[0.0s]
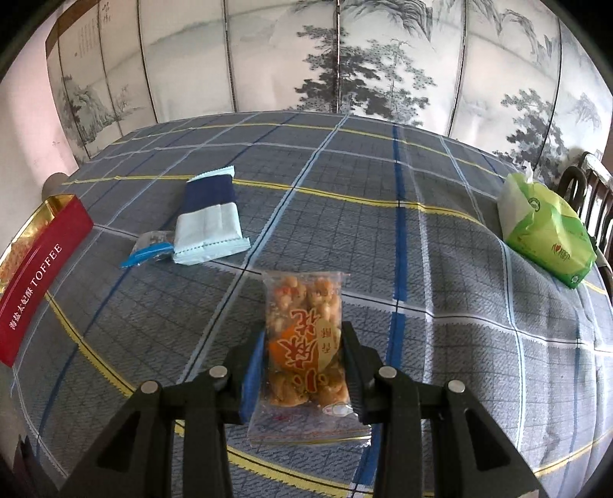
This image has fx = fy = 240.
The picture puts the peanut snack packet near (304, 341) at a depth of 10.5 cm.
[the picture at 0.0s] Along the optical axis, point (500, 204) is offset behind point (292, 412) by 10.6 cm.
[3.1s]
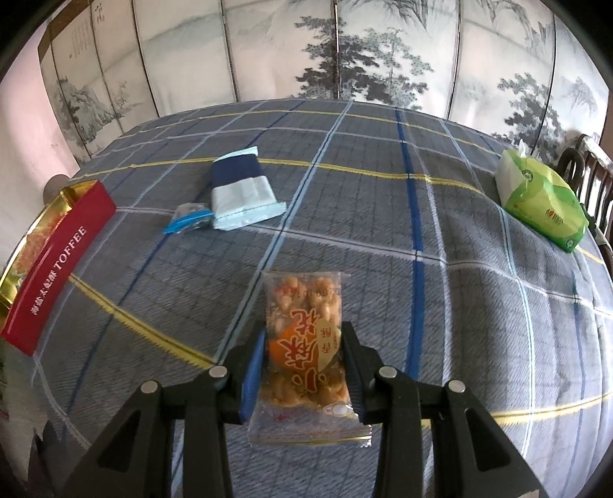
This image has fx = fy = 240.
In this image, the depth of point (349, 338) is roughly 9.8 cm.
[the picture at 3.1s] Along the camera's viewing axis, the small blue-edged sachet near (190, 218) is 16.5 cm out.
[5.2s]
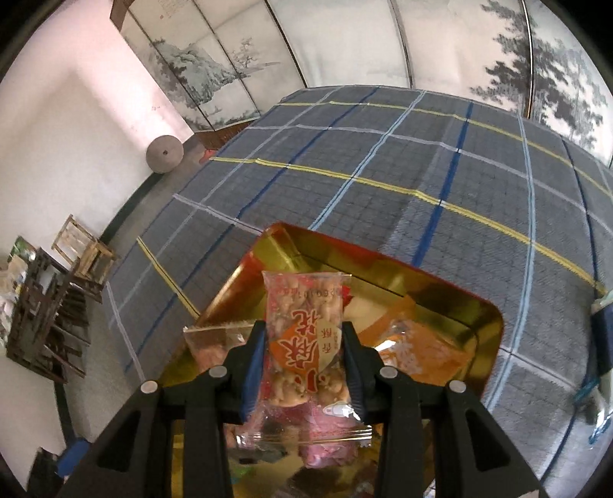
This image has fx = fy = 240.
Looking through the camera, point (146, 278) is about 29.2 cm away.
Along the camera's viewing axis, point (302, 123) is 37.5 cm out.
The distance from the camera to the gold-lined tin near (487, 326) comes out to 10.3 cm.
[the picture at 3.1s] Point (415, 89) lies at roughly 67.8 cm from the camera.
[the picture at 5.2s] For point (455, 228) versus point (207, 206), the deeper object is point (207, 206).
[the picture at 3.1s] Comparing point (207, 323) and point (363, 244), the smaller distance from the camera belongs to point (207, 323).
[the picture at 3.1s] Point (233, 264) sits 16.4 cm from the camera.
